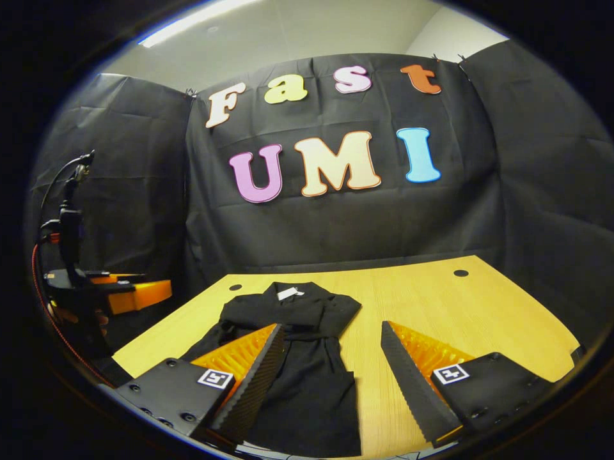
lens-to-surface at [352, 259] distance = 94 centimetres
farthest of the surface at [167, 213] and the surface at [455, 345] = the surface at [167, 213]
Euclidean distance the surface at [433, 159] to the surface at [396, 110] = 31 centimetres
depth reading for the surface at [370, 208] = 87 centimetres
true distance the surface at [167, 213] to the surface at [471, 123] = 165 centimetres
